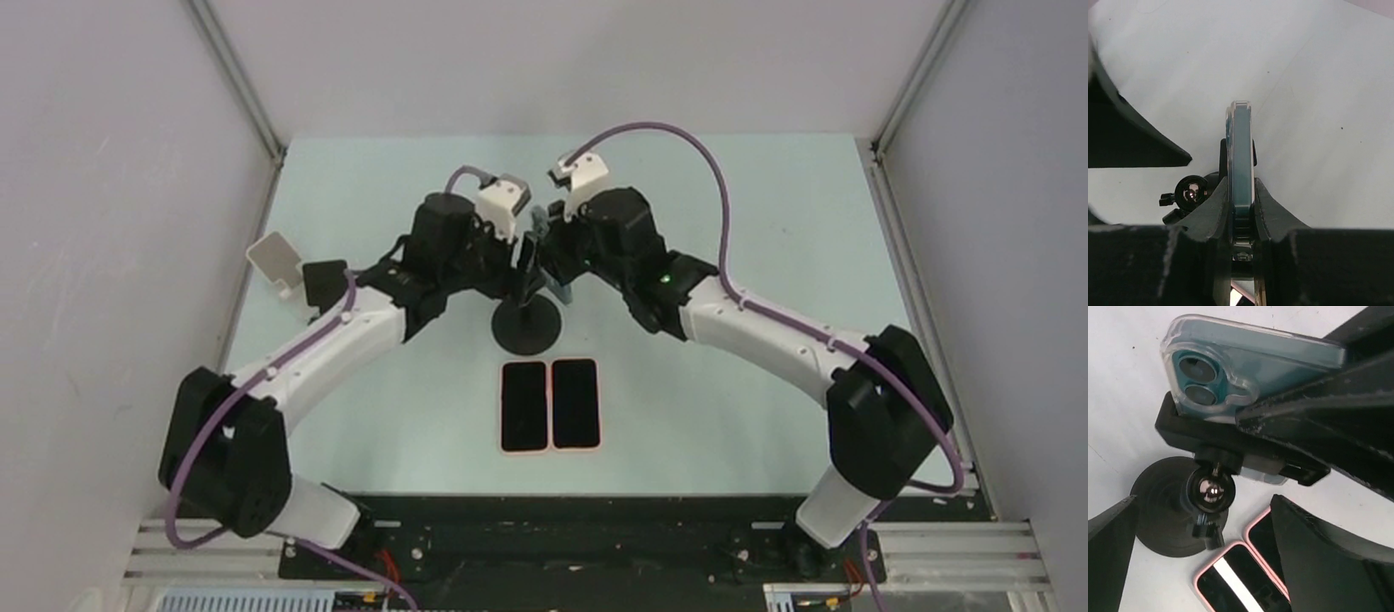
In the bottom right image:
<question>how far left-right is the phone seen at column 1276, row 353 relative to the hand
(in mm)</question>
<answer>25mm right</answer>
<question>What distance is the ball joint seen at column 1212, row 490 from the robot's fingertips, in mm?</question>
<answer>5mm</answer>
